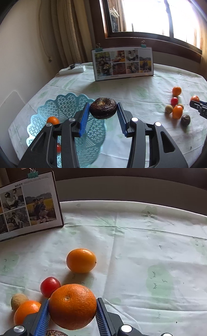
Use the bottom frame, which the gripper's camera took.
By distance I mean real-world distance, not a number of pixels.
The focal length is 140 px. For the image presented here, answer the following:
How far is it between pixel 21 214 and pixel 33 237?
72 millimetres

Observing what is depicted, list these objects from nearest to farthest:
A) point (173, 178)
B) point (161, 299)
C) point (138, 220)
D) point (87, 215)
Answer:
1. point (161, 299)
2. point (138, 220)
3. point (87, 215)
4. point (173, 178)

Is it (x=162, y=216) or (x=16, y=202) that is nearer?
(x=16, y=202)

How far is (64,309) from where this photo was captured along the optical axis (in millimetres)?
92

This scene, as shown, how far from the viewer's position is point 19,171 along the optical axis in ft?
1.96

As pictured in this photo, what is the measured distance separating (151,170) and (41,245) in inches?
22.89

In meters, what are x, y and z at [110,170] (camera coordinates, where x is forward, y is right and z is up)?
(0.577, 0.052, 0.380)

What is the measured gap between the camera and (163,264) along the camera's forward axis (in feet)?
0.73

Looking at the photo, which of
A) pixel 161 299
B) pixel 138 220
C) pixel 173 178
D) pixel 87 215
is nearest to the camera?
pixel 161 299

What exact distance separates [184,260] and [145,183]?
481 millimetres

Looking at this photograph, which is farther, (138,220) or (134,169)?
(134,169)

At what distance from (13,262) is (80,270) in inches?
5.82

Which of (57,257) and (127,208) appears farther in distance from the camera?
(127,208)

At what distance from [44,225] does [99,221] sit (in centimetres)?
13.6

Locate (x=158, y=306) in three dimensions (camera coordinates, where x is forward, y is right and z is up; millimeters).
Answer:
(165, 75, -67)

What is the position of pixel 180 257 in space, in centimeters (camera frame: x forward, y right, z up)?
(23.5, 14.4, -0.6)

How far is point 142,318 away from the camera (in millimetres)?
154

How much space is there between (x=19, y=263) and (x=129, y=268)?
20.2 centimetres

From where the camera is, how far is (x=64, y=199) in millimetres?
672

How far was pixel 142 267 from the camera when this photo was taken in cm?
21.9

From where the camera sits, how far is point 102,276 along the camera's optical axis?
0.21 m

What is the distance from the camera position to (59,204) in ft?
1.03

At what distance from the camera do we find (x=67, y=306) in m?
0.09
